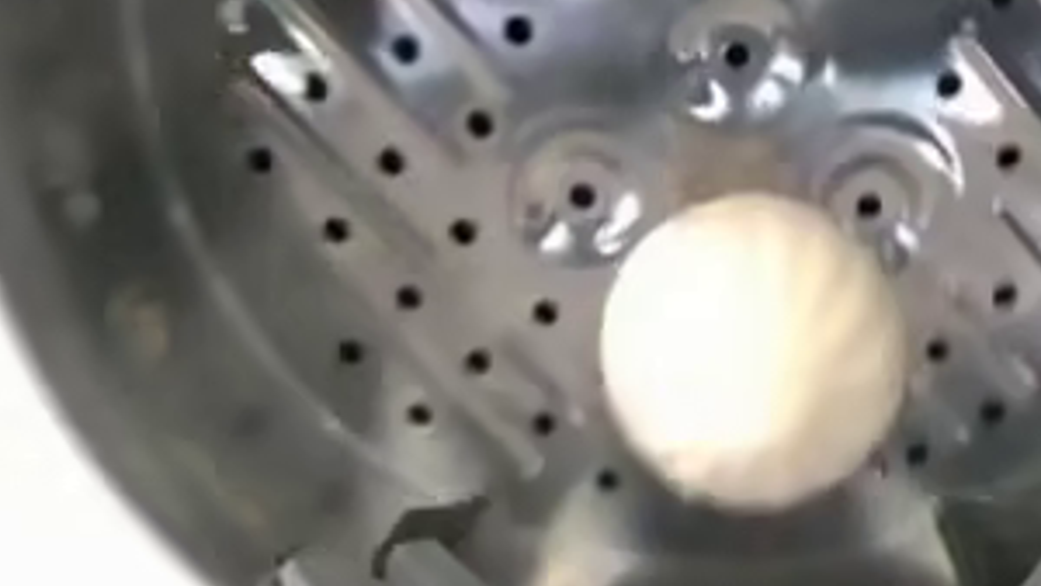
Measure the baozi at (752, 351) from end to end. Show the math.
Physical span ≈ 7.6 cm
Edge pixels: (642, 241), (863, 462)
Apparent span = √((863 − 642)² + (462 − 241)²) = 313 px
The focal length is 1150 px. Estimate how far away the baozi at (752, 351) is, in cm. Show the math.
Distance = focal length × physical span ÷ apparent span = 1150 × 7.6 ÷ 313 = 27.9 cm
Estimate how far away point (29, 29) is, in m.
0.223
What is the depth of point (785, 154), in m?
0.289
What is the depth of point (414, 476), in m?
0.316
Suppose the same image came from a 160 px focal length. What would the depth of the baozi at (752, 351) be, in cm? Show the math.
Distance = focal length × physical span ÷ apparent span = 160 × 7.6 ÷ 313 = 3.9 cm
